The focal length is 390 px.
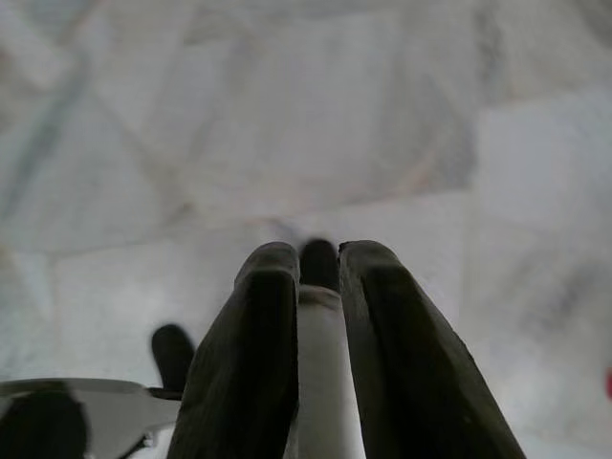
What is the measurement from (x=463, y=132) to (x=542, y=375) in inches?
15.68

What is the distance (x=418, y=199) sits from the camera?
0.623 meters

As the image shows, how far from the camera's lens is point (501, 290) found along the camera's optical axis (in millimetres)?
606

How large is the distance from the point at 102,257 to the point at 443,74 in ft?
2.148

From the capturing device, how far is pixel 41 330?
2.228ft

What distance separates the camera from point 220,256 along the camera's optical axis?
65.4 centimetres

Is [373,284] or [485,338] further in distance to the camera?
[485,338]

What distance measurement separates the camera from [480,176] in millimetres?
615

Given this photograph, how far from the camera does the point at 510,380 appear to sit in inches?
23.64

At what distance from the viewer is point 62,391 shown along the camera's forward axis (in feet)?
1.155

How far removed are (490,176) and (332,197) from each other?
0.253 m

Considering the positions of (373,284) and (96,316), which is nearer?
(373,284)

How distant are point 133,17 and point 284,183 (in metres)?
0.517

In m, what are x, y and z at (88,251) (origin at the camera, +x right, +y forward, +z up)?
(-0.380, 0.677, -0.041)

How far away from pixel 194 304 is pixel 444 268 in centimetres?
41.6

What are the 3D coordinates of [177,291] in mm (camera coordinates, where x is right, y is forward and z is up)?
(-217, 658, -108)

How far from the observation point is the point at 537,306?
60.0 centimetres

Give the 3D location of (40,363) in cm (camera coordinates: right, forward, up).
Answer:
(-46.3, 67.8, -23.9)

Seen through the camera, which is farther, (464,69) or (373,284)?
(464,69)

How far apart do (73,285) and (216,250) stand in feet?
0.870

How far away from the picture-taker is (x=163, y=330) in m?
0.660
